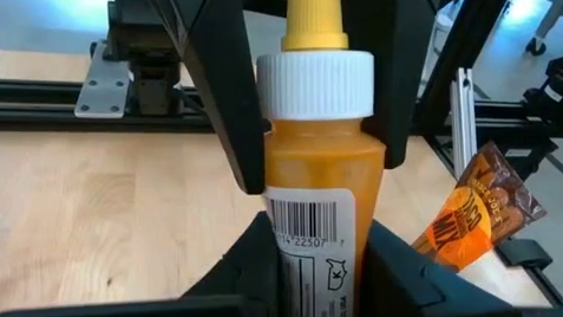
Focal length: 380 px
Which is nearest the camera out of the spot at pixel (x=131, y=127) and the yellow mustard bottle seen at (x=322, y=167)? the yellow mustard bottle seen at (x=322, y=167)
how much further is the spot at pixel (x=66, y=30) than the spot at pixel (x=475, y=289) from the cam
Answer in cm. 212.0 cm
Give me the depth of the spot at pixel (x=360, y=144). Answer in cm. 8.2 cm
Can you estimate how far the yellow mustard bottle seen at (x=322, y=167) is from the spot at pixel (x=475, y=289)? Answer in cm. 3.4 cm
